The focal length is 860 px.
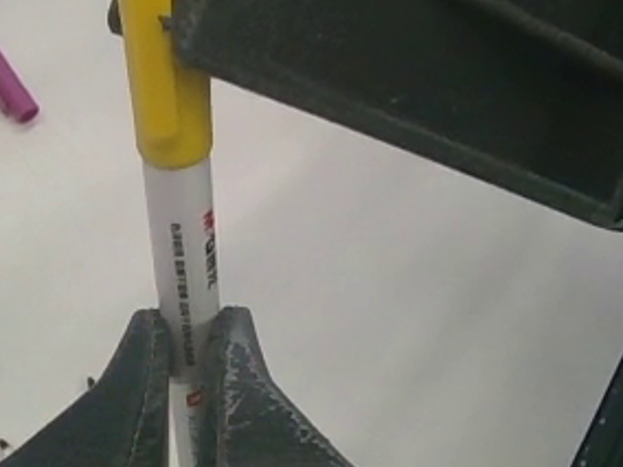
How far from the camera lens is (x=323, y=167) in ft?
1.454

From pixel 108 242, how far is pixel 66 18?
129 mm

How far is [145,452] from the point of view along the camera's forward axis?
0.087m

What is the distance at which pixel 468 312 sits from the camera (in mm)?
441

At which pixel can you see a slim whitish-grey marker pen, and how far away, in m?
(183,237), 0.124 m

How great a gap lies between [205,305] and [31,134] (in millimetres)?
255

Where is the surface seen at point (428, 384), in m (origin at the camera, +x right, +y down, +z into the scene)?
(0.053, 0.069, 0.400)

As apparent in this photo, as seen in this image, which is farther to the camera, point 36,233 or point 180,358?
point 36,233

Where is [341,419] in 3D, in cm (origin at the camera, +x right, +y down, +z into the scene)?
(1.2, 7.7, 36.3)

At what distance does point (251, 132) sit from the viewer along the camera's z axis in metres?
0.430

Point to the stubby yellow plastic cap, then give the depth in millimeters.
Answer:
(156, 3), 103 millimeters

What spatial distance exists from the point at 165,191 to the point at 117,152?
27.1 cm

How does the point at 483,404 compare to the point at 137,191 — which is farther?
the point at 483,404

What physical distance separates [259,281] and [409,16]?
273 millimetres

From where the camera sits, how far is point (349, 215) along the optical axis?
435 millimetres

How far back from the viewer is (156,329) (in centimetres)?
13.0

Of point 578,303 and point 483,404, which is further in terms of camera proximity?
point 578,303

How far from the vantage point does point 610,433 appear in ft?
1.448

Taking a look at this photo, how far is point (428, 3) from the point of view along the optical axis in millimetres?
116
